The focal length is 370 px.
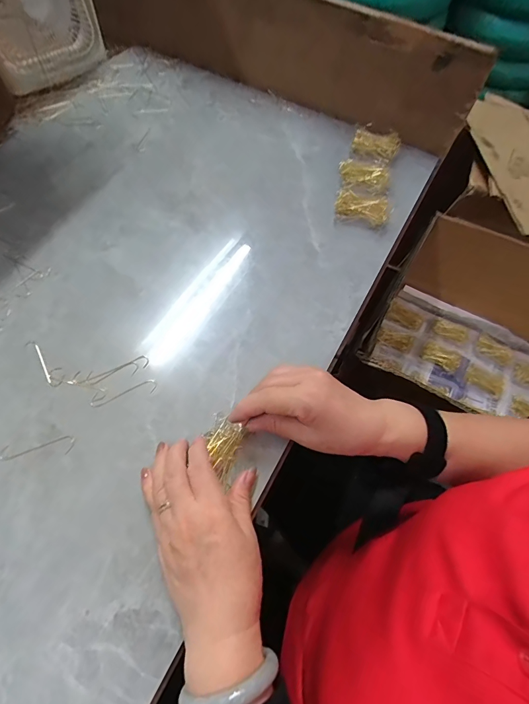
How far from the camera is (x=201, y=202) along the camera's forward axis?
1.673 ft

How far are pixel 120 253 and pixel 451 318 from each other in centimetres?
65.4

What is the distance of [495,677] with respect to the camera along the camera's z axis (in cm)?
17.6

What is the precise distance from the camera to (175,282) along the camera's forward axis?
1.430 feet

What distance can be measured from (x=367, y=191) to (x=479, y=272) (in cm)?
29.5

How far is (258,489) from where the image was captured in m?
0.336

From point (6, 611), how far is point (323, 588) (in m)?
0.283

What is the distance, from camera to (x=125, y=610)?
288 mm

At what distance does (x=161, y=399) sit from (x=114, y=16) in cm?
77.2

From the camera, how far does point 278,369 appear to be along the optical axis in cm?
33.6

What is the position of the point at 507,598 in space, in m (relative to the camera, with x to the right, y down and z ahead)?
(0.128, 0.129, 0.195)

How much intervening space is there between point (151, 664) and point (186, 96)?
760mm

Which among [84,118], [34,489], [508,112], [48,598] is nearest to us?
[48,598]

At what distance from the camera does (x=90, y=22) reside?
65.0 centimetres

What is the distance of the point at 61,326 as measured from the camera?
40.4cm

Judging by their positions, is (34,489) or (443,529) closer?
(443,529)

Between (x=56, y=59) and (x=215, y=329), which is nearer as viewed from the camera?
(x=215, y=329)

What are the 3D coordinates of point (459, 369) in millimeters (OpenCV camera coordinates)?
(376, 34, 718)

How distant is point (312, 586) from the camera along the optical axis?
0.418 m

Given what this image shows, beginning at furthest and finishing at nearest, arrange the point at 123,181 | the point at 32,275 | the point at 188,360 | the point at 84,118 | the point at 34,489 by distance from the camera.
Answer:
the point at 84,118 > the point at 123,181 > the point at 32,275 > the point at 188,360 > the point at 34,489

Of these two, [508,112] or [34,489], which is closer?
[34,489]

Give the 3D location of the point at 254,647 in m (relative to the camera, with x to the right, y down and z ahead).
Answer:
(-0.007, 0.200, 0.251)

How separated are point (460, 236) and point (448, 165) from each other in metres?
0.172
